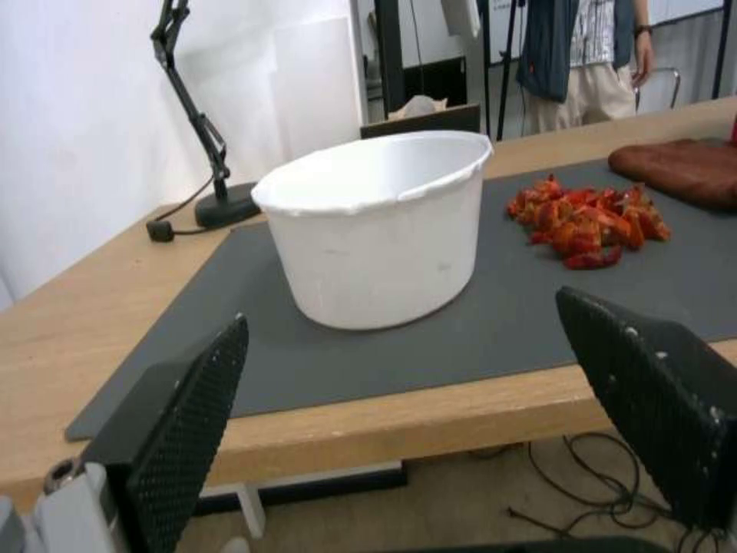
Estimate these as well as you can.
Which of point (28,64) and point (110,504) is the camera farther from? point (28,64)
Looking from the camera, how much further away is point (272,83) than point (156,325)? Give it in millimetres. 417
How far away from the viewer does point (617,153) sit? Give it in millimetres. 542
How much is the distance from point (28,64) to point (272,83)? Give it in millimetres. 486
What depth does the camera see point (329,27) at? Give it in millimetres. 727
Please report the distance between the lens and point (444,314). Give it in millimetres. 322
